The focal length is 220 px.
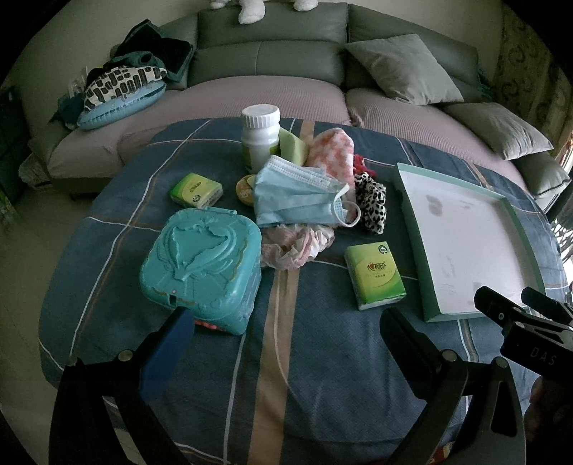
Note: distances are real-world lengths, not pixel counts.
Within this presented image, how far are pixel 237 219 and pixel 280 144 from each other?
6.43 inches

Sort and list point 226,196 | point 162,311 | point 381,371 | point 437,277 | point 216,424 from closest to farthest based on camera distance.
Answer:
point 216,424
point 381,371
point 162,311
point 437,277
point 226,196

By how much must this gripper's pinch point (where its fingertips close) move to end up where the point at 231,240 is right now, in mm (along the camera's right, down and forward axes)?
(-35, -39, 10)

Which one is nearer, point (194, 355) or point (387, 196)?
point (194, 355)

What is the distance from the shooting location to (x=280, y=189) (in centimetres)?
21.1

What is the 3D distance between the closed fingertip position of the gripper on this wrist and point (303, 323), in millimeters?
65

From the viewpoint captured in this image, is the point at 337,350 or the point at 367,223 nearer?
the point at 337,350

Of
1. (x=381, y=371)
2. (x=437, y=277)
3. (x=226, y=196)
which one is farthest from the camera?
(x=226, y=196)

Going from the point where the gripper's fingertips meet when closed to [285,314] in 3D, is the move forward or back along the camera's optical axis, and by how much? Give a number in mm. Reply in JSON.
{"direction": "forward", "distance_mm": 59}

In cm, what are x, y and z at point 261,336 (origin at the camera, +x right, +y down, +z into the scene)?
(-2.1, 7.8, 17.7)

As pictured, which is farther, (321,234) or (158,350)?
(321,234)

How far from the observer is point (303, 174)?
0.218 metres

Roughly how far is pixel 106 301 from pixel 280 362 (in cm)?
20.1

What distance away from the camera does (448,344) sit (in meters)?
0.163

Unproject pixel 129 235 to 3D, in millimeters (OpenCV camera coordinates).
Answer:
(-204, -14, 235)

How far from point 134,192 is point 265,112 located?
233mm

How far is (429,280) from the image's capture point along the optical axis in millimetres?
180

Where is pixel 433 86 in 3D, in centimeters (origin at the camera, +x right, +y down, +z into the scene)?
(56.8, -61.3, 52.9)

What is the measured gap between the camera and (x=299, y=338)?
0.580 feet

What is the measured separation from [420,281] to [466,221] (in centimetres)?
16.8

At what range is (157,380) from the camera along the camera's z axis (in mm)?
61

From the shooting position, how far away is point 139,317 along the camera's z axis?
177 millimetres

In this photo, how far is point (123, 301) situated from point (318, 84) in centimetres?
90.3

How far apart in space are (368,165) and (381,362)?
0.936 ft

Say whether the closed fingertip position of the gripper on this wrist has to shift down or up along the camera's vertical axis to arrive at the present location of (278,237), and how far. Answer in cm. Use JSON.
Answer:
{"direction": "up", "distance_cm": 4.3}

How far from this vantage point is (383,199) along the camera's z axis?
0.701 ft

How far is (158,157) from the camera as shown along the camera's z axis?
330 millimetres
